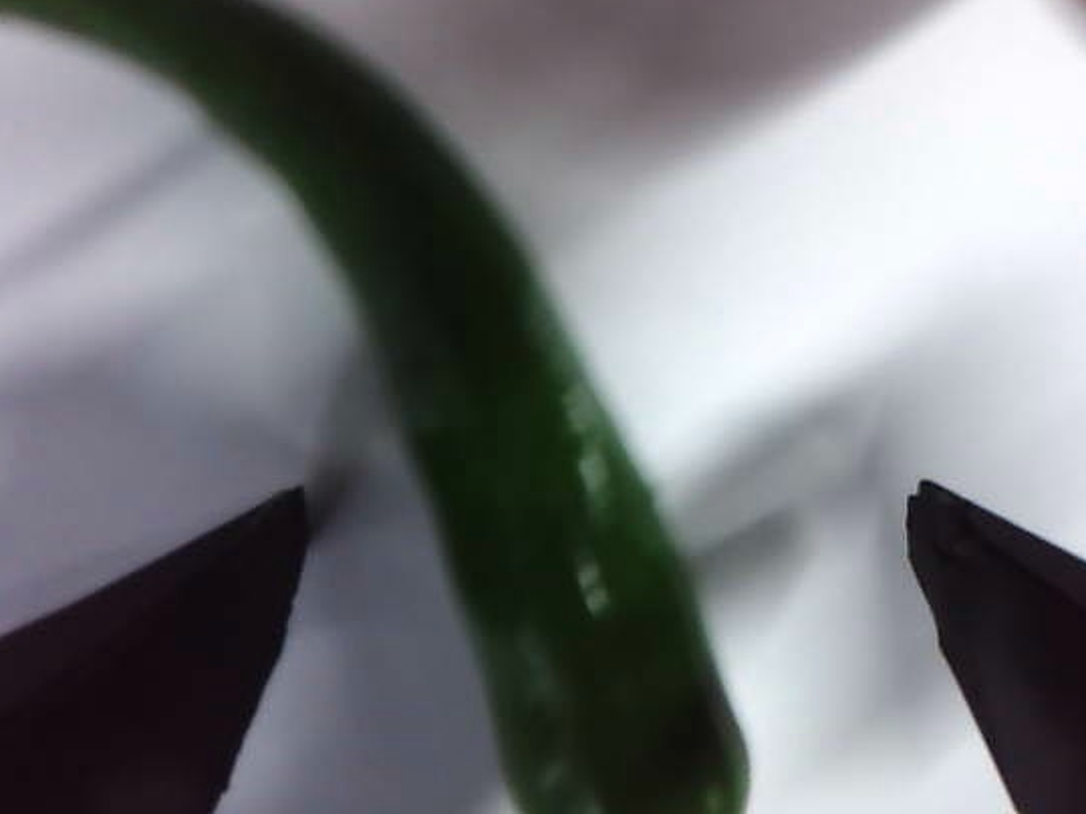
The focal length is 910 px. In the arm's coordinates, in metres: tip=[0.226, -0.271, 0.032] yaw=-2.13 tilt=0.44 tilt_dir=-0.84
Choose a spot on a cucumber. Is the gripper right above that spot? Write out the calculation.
Cucumber: at (496, 432)
Spot straight below the gripper: (609, 516)
Error right in the image: about -0.017 m
Error up in the image: about 0.013 m
Image right, in the arm's axes = (cos(yaw), sin(yaw)) = (cos(-2.13), sin(-2.13)) = (-0.531, -0.848)
Image up, in the arm's axes = (-sin(yaw), cos(yaw)) = (0.848, -0.531)
Move = error right * image right + error up * image up = -0.017 * (-0.531, -0.848) + 0.013 * (0.848, -0.531) = (0.020, 0.008) m
New position = tip + move = (0.226, -0.271) + (0.020, 0.008) = (0.246, -0.263) m
Length of the move = sqrt(0.020^2 + 0.008^2) = 0.022 m
Lined up (within 0.02 m)? 0.022 >= 0.02, so no
